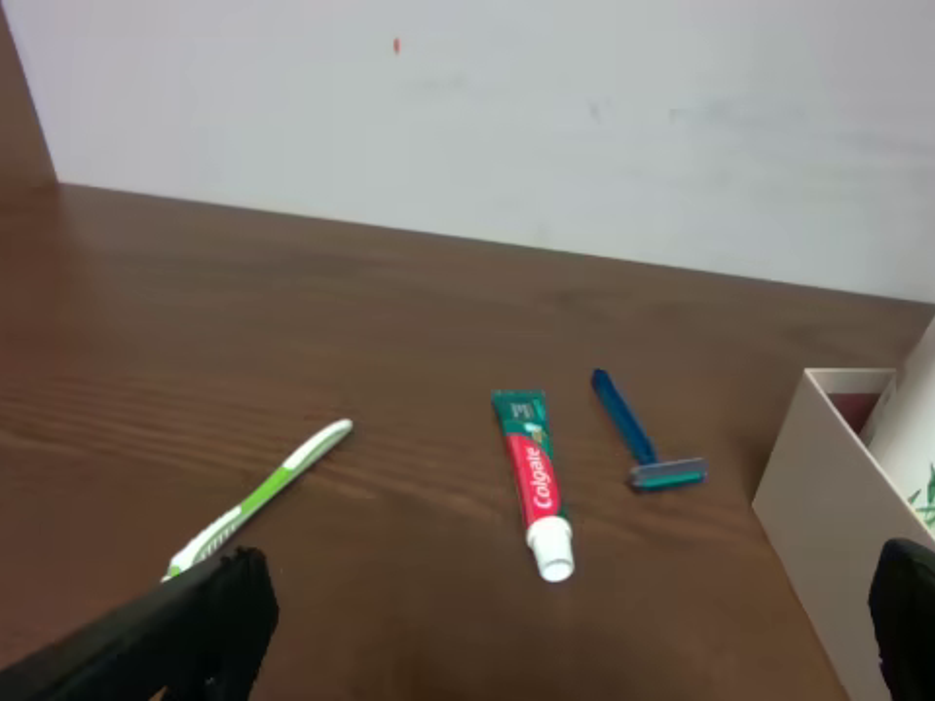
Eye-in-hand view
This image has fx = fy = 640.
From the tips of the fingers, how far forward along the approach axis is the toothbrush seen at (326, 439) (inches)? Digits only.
8.6
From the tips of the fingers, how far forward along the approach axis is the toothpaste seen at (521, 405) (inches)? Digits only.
10.3
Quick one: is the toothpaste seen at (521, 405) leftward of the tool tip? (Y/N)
Y
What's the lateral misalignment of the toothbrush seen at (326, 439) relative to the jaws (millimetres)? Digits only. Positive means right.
-127
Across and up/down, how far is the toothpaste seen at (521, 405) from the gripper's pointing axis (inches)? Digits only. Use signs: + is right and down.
[-0.9, 5.0]
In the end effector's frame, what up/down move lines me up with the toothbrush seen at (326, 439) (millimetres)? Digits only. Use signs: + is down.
123
